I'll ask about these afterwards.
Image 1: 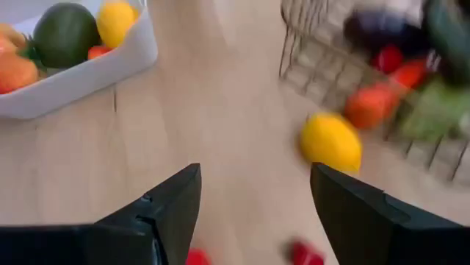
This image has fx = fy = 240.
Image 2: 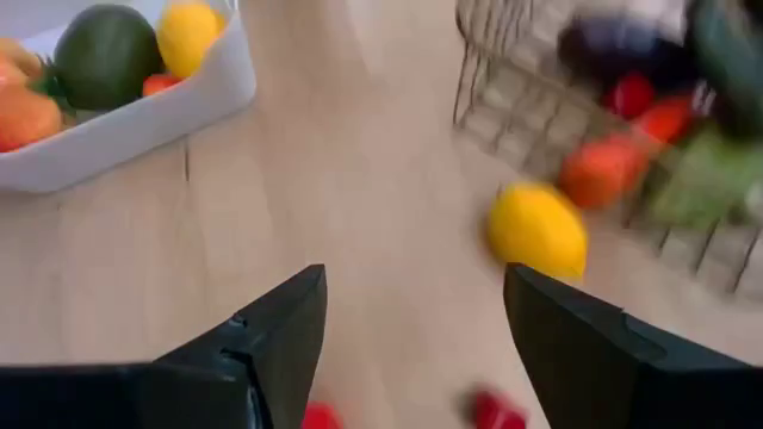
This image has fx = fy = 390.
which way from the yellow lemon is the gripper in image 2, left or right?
left
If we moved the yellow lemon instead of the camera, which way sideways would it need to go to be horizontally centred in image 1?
left
